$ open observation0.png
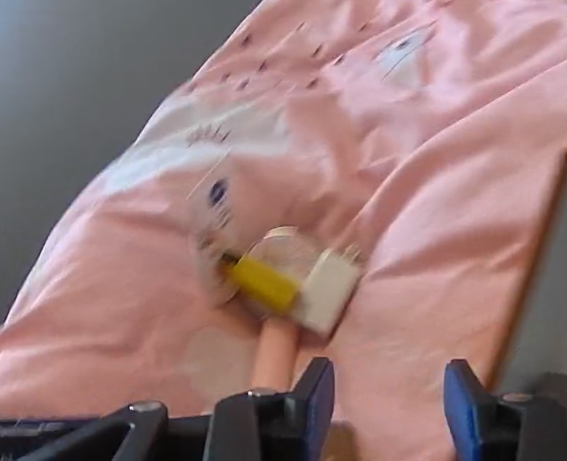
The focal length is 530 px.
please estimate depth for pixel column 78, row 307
The camera is 37.2 centimetres from pixel column 78, row 307.

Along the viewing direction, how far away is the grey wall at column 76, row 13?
It's roughly 137.6 centimetres from the lens.

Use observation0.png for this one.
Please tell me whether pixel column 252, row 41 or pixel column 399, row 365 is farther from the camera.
Pixel column 252, row 41 lies farther out.

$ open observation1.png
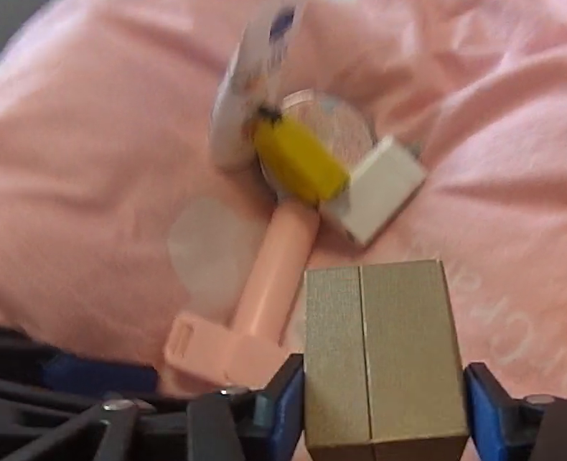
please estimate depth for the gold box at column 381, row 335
It's 12.4 centimetres away.

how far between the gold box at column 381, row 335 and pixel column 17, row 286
The distance is about 17.7 centimetres.

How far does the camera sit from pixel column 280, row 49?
Looks like 26.0 centimetres.

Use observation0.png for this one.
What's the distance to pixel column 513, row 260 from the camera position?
Roughly 30.4 centimetres.

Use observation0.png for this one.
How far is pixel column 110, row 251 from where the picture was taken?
Maybe 41.1 centimetres.

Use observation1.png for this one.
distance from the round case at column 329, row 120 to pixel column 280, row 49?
roughly 7.6 centimetres

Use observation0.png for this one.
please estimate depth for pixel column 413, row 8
Somewhere near 54.9 centimetres.

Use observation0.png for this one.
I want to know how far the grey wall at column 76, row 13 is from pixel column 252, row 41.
They're about 98.1 centimetres apart.

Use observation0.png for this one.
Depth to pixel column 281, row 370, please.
Estimated at 37.8 centimetres.

